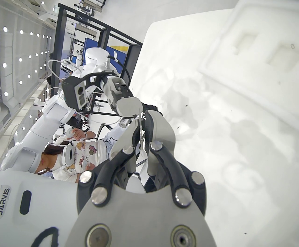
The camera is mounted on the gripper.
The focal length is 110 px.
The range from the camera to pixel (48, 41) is 4.7 metres.
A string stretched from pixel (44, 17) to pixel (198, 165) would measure 7.3 metres.
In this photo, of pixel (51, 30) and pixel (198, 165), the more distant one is pixel (51, 30).
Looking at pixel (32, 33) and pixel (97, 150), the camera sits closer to pixel (97, 150).
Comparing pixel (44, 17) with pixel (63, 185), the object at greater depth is pixel (44, 17).
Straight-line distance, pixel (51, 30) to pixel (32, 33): 0.8 metres.
